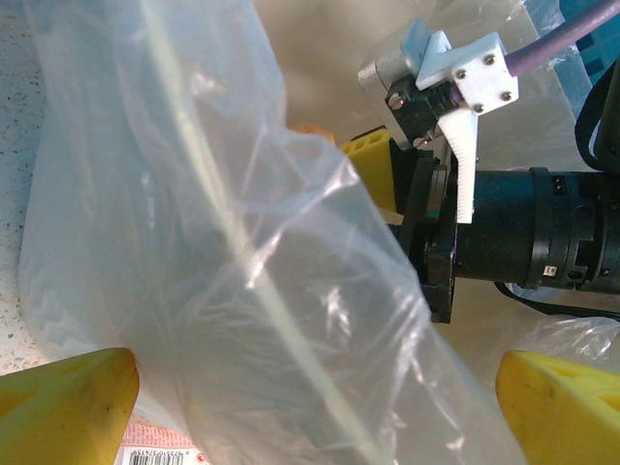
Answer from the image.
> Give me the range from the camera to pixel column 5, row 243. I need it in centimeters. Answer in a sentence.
Looking through the camera, pixel column 5, row 243 is about 26.7 centimeters away.
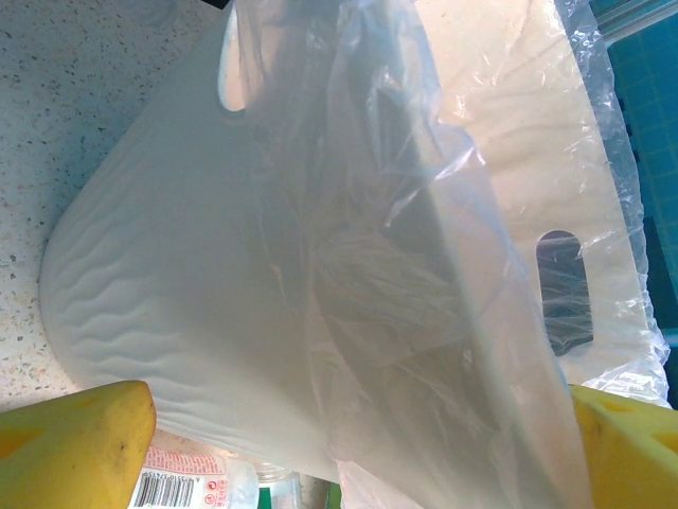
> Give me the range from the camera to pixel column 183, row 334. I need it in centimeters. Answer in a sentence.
Looking through the camera, pixel column 183, row 334 is about 14.0 centimeters away.
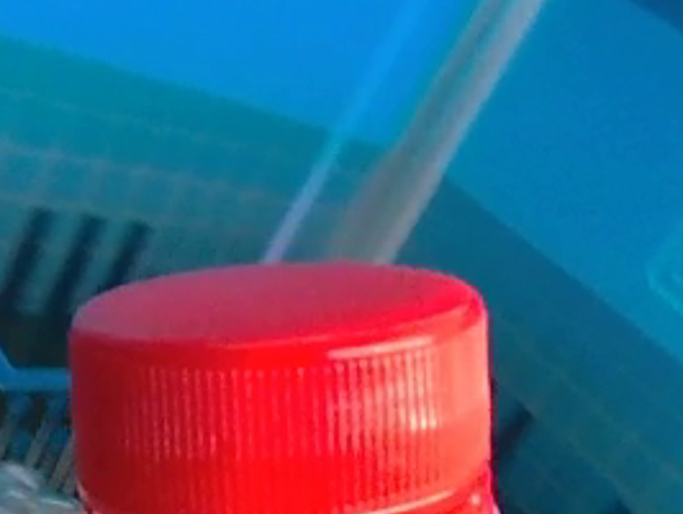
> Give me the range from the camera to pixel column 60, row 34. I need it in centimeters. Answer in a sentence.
Looking through the camera, pixel column 60, row 34 is about 60.6 centimeters away.
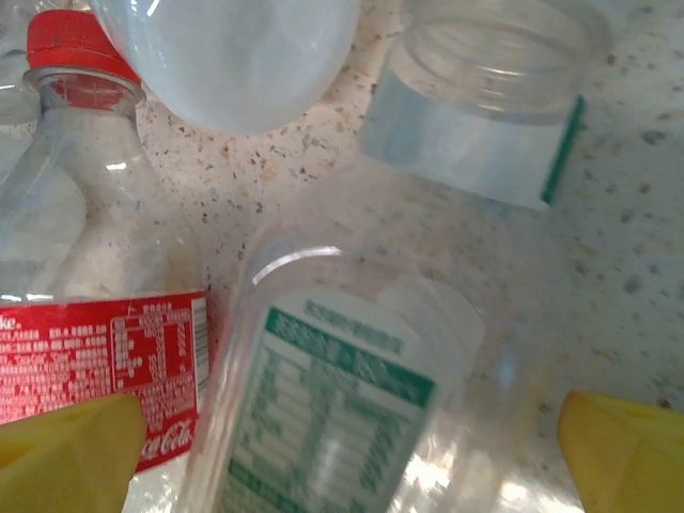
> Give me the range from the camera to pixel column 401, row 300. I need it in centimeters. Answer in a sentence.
Looking through the camera, pixel column 401, row 300 is about 12.0 centimeters away.
